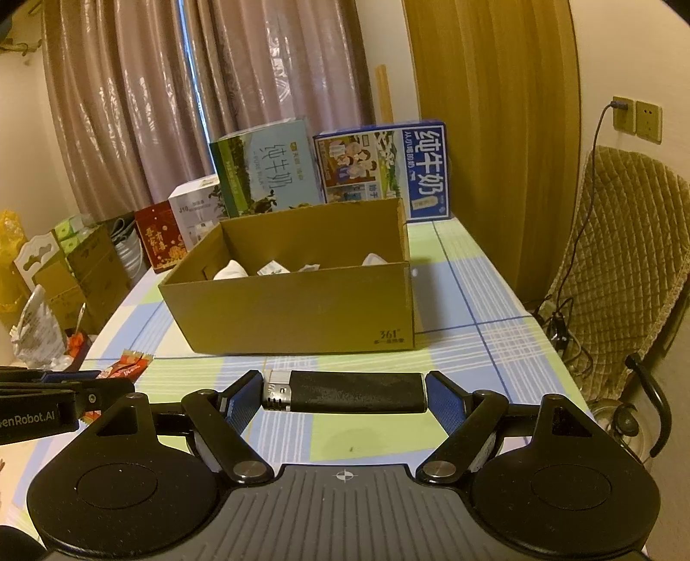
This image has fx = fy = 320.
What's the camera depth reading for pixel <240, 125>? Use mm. 1339
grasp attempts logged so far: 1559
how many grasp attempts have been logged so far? 1559 grasp attempts
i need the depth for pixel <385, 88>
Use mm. 894
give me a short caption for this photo robot gripper in front of an open box on a checked tablecloth
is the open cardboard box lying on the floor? no, it's sitting on the table.
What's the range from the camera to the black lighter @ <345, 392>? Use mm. 132
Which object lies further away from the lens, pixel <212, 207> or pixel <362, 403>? pixel <212, 207>
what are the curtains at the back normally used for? covering a window and blocking light
